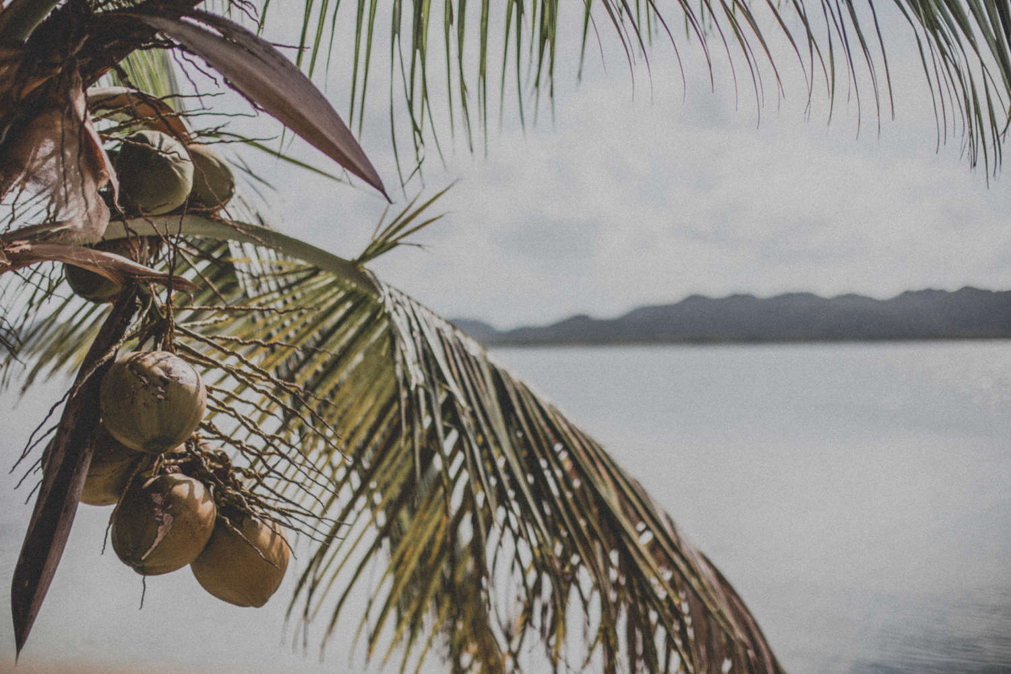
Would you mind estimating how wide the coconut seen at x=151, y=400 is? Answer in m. 0.185 meters
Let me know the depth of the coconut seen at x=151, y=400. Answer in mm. 1768 millimeters
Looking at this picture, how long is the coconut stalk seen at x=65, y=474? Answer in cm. 70.1 centimeters
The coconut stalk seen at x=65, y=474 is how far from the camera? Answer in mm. 1792 millimeters
